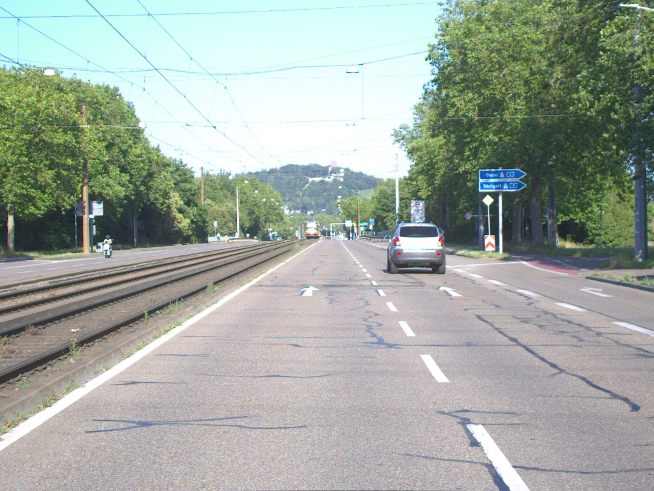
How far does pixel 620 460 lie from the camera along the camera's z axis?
925cm

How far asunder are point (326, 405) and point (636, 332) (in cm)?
972

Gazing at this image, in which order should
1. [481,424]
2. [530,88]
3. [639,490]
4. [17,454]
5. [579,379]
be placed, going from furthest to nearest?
[530,88]
[579,379]
[481,424]
[17,454]
[639,490]

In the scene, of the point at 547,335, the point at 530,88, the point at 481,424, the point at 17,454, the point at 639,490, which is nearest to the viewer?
the point at 639,490

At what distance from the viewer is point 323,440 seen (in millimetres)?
10015

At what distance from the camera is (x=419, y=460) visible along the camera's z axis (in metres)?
9.06

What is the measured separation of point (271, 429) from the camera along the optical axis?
10550 millimetres

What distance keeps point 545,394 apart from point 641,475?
4182mm

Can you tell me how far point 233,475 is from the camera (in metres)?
8.60

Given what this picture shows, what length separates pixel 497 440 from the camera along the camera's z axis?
10.0 metres

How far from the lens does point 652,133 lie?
50715mm

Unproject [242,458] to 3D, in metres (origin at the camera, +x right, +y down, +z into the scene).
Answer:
(-0.56, 1.39, 9.25)

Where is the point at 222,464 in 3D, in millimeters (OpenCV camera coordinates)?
(-670, 1396, 9017)

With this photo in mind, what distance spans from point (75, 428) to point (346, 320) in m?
12.4

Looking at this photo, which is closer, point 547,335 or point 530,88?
point 547,335

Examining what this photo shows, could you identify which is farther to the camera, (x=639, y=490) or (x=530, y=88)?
(x=530, y=88)

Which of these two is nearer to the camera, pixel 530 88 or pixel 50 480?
pixel 50 480

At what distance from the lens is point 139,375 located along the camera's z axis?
1450cm

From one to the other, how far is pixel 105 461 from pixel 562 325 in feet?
44.7

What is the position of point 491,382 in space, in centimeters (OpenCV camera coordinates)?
(163, 134, 1379)

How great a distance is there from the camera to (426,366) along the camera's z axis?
1540 cm

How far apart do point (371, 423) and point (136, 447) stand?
211 cm

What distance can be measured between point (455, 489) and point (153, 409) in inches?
165
